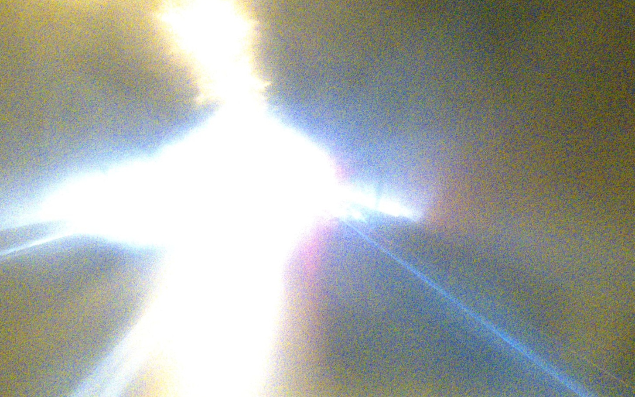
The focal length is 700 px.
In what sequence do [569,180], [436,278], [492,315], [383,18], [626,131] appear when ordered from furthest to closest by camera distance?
[383,18] > [436,278] > [569,180] > [626,131] > [492,315]

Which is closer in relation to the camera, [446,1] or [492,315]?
[492,315]

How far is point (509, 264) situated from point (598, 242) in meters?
2.18

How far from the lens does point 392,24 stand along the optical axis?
17379mm

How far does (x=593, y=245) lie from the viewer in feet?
28.6

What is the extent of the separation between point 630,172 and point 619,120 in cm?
65

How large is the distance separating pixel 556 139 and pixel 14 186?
12.9 meters

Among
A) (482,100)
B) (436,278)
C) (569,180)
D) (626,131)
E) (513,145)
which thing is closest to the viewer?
(626,131)

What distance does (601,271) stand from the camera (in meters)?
8.49

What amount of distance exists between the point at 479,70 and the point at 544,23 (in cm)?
333

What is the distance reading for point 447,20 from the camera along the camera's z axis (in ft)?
47.1

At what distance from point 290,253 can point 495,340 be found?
20.8m

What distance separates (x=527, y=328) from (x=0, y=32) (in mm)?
12873

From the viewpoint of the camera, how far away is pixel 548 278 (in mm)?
9289

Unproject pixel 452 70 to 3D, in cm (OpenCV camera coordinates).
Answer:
(287, -258, 1496)

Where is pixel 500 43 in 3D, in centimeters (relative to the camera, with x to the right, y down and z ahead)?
(309, -249, 1187)

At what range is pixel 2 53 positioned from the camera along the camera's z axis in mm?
15403

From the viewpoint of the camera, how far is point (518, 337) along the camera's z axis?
22.0 feet

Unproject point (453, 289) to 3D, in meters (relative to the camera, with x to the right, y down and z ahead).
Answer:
(1.82, 1.15, 9.52)

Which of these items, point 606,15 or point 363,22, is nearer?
point 606,15

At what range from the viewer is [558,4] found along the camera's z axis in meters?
9.43

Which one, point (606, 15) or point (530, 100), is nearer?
point (606, 15)

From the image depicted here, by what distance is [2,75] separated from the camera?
621 inches
